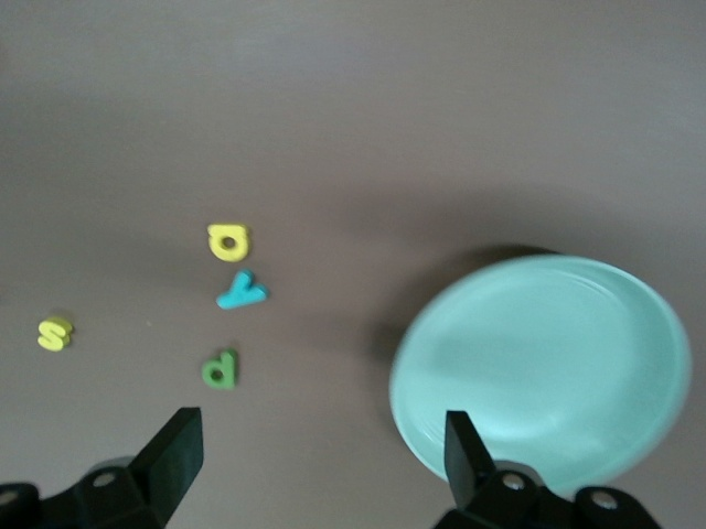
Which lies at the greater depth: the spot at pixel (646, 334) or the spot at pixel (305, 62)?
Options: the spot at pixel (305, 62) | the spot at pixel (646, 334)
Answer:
the spot at pixel (646, 334)
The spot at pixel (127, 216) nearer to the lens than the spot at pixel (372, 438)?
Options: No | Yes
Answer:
Yes
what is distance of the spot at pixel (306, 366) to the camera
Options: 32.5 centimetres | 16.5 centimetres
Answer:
32.5 centimetres
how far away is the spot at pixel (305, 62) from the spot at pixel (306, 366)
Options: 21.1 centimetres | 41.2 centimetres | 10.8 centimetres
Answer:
21.1 centimetres
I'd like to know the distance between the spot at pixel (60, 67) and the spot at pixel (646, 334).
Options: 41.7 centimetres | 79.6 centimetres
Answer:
41.7 centimetres
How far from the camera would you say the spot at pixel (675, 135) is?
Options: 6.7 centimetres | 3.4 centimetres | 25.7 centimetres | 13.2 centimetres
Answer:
25.7 centimetres
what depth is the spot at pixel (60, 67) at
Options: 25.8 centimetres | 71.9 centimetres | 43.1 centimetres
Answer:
25.8 centimetres
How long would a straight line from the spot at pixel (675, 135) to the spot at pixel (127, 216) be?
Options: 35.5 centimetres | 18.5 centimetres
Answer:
35.5 centimetres
